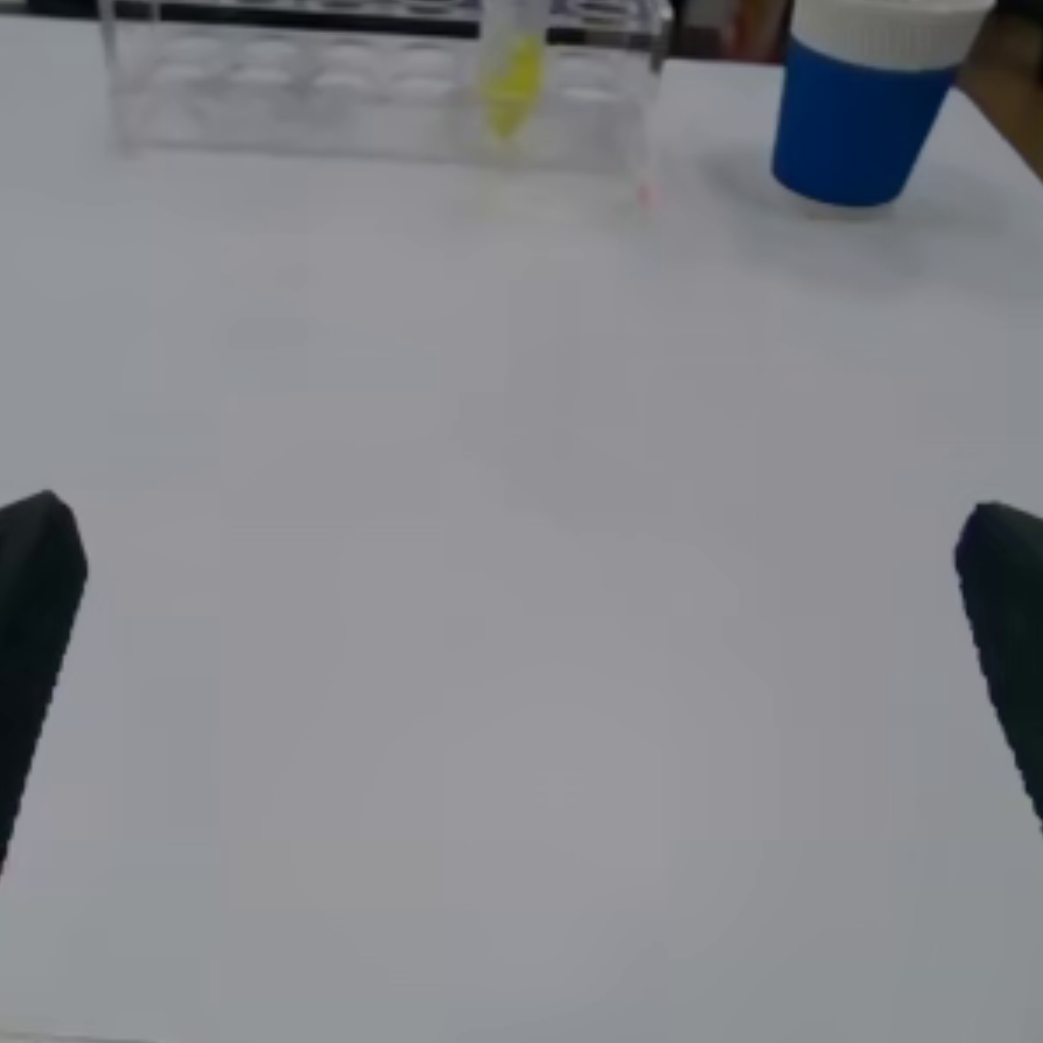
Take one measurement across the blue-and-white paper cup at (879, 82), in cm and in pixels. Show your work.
Actual size ≈ 6.4 cm
Edge pixels: (786, 67), (945, 93)
Size in pixels = √((945 - 786)² + (93 - 67)²) = 161 px
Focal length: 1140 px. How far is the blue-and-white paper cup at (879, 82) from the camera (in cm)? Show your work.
Depth = focal length × actual size / size in pixels = 1140 × 6.4 / 161 = 45.3 cm
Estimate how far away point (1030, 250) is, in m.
0.486
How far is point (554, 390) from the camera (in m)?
0.389
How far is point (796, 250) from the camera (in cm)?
47.3
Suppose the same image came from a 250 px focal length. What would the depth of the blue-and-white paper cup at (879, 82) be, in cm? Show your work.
Depth = focal length × actual size / size in pixels = 250 × 6.4 / 161 = 9.9 cm
